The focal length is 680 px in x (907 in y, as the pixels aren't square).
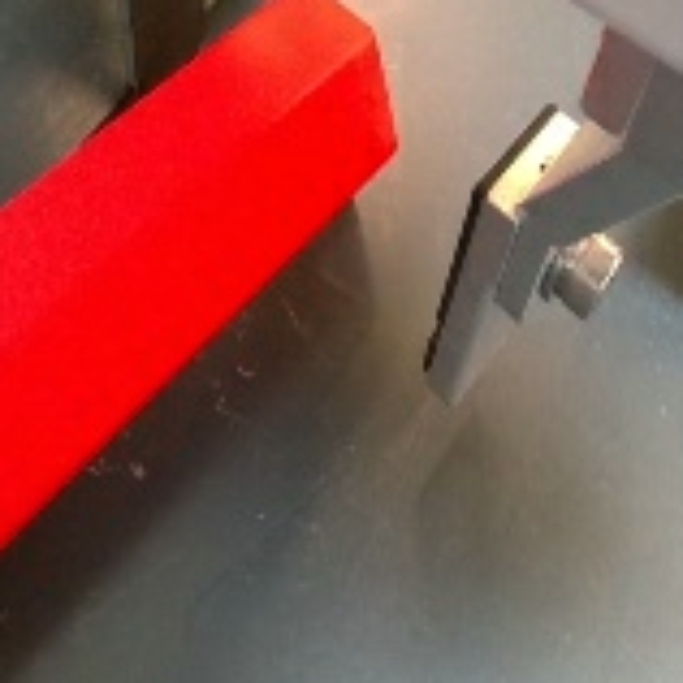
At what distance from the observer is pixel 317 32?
139mm

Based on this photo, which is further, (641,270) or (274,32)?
(641,270)

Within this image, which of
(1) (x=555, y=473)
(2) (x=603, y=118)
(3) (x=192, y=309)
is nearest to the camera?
(2) (x=603, y=118)

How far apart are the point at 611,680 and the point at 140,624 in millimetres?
83

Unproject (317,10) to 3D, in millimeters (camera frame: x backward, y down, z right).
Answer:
(-142, -52, -5)

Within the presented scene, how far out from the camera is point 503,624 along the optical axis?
127mm

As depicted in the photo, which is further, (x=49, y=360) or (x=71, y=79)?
(x=71, y=79)

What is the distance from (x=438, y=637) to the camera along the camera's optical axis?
4.89 inches

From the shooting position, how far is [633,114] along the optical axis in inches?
3.52

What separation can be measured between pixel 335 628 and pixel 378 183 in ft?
0.280

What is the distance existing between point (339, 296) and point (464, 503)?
4.4 cm

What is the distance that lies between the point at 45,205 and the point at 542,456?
0.103 meters

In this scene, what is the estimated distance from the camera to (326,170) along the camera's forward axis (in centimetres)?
13.8

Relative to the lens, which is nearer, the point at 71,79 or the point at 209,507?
the point at 209,507

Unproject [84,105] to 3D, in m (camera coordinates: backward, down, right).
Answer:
(-0.154, -0.042, -0.061)

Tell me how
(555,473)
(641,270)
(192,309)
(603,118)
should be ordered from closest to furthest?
1. (603,118)
2. (192,309)
3. (555,473)
4. (641,270)

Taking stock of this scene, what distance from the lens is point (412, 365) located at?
0.149 meters

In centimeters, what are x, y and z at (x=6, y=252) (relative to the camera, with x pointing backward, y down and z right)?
(-10.6, -1.1, -5.5)

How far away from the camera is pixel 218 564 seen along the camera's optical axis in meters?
0.124

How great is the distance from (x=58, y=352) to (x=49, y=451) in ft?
0.042

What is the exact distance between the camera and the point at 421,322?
155mm

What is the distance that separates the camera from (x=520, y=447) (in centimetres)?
14.4

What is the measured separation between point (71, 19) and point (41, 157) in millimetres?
27
